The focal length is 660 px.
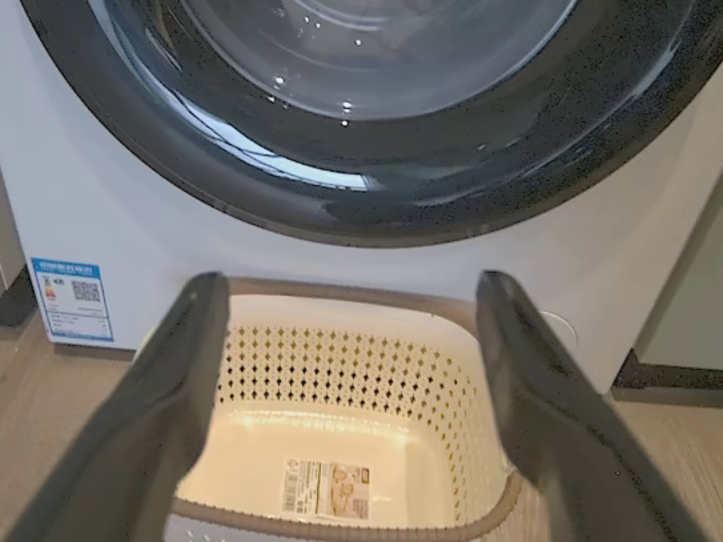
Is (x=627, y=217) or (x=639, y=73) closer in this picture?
(x=639, y=73)

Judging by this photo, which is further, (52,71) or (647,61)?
(52,71)

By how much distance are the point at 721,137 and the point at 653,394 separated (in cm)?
35.0

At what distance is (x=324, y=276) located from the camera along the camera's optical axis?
1.964ft

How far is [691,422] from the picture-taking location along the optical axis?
2.334ft

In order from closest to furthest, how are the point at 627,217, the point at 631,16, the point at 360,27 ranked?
the point at 631,16
the point at 360,27
the point at 627,217

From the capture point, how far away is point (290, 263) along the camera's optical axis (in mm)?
588

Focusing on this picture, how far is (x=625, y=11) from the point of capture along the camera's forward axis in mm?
389

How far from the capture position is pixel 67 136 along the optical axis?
0.508 metres

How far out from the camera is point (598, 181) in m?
0.460

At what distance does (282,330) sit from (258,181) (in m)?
0.183

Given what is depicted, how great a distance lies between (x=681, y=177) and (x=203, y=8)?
0.383 m

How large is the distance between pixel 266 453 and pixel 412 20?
41.5 centimetres

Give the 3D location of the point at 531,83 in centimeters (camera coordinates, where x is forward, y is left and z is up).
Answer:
(43.2, -11.6, 12.7)

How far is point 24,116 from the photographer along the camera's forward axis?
497mm

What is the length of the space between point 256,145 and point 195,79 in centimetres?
6.5

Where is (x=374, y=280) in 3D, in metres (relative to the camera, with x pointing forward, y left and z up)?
(0.597, -0.012, -0.008)

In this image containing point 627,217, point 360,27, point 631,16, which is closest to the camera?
point 631,16

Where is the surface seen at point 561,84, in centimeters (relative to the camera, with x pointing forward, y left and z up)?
(42.7, -13.4, 12.4)

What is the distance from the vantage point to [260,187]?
0.491m

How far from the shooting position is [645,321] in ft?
2.038

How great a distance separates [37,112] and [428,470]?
462 mm

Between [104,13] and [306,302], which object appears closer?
[104,13]
